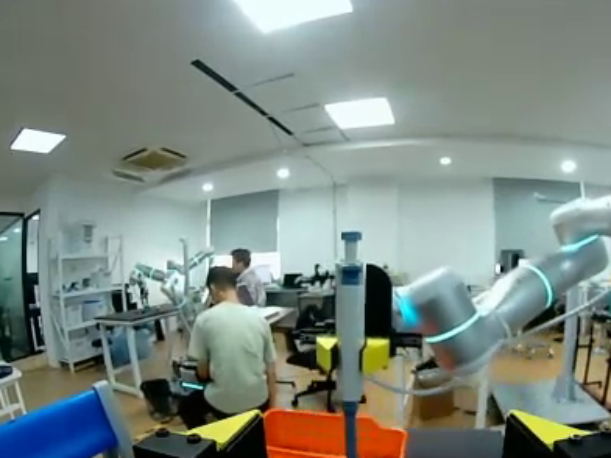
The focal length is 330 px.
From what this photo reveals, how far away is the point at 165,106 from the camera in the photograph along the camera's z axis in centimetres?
273.0

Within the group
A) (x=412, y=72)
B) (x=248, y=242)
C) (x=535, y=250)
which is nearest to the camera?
(x=412, y=72)

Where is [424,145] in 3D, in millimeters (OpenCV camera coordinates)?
(1369, -1046, 3723)

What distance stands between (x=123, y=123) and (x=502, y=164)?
477.0 cm

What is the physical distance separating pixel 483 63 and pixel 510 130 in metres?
1.483

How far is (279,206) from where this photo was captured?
605.2 cm

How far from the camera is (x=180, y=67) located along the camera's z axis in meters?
2.170

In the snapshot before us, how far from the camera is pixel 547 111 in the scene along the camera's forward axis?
98.51 inches

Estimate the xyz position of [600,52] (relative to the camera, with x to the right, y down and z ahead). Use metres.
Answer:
(1.881, -1.435, 1.384)

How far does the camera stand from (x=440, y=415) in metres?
1.996

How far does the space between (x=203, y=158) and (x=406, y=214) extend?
3.240 m

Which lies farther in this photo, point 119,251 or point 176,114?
point 119,251

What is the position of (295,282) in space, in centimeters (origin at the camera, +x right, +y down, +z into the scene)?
(-16.7, 85.0, 525.5)

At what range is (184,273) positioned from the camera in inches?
119.68

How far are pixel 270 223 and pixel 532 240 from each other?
15.017ft

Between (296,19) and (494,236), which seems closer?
(296,19)

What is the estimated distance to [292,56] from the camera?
87.25 inches

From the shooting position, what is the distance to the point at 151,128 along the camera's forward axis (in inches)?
123.02

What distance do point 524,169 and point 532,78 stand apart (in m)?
2.533

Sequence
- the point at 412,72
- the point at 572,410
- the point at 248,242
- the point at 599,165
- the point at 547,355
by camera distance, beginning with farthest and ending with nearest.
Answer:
1. the point at 248,242
2. the point at 599,165
3. the point at 547,355
4. the point at 412,72
5. the point at 572,410

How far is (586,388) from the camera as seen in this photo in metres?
1.787

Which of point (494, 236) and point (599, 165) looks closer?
point (599, 165)

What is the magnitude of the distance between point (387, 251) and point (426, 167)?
1.465 metres
